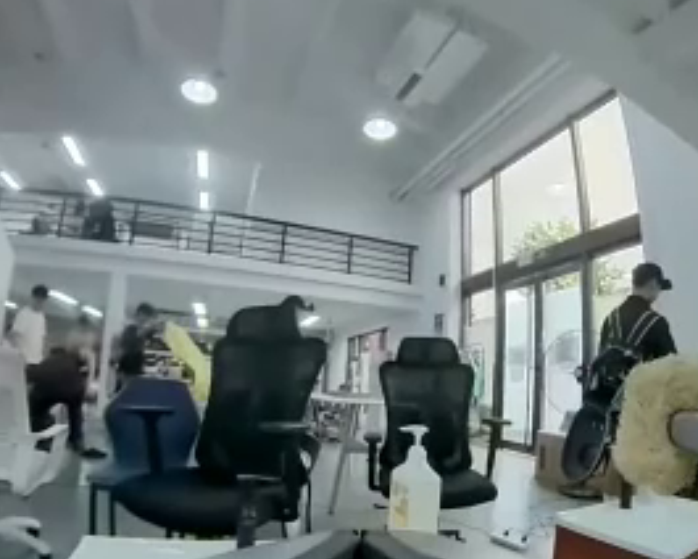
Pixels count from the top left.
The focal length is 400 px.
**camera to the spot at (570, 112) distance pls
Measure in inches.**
~185.3 in

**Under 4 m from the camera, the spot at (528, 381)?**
nope

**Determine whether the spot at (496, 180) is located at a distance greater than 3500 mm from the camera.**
yep

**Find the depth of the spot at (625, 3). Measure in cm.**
~147.8 cm

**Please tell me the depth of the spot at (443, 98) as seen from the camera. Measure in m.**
~5.725 m

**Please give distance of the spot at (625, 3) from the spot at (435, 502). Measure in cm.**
~221.1 cm

